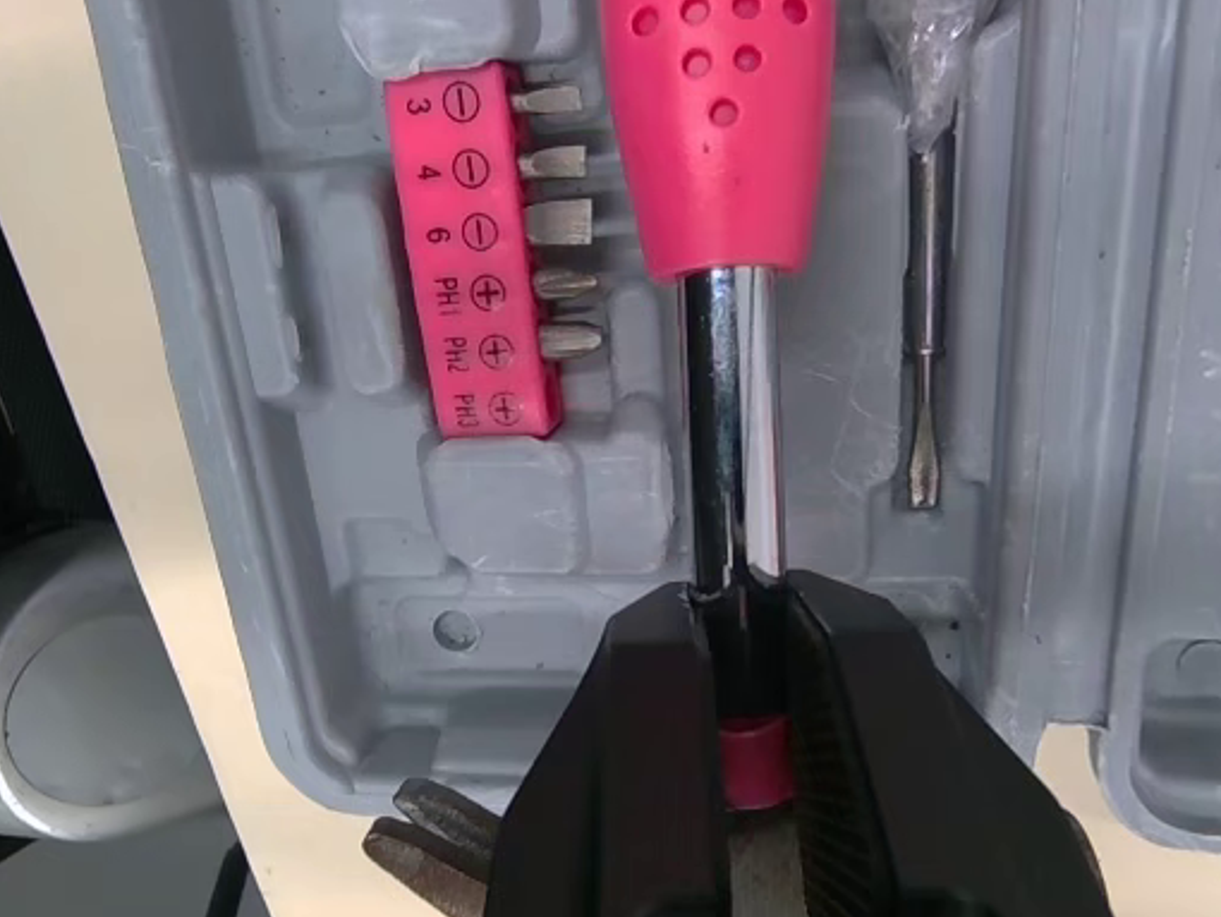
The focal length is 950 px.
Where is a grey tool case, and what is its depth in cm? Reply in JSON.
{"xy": [424, 583], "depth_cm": 15.2}
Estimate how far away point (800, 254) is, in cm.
9.3
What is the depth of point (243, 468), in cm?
14.0
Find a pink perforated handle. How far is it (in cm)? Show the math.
Position in the image: (717, 27)
Endpoints: (614, 111), (827, 111)
Span in the image = 827 − 614 = 213 px
Real span ≈ 2.0 cm
Distance = focal length × real span ÷ span in the image = 950 × 2.0 ÷ 213 = 8.9 cm
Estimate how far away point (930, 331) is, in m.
0.121
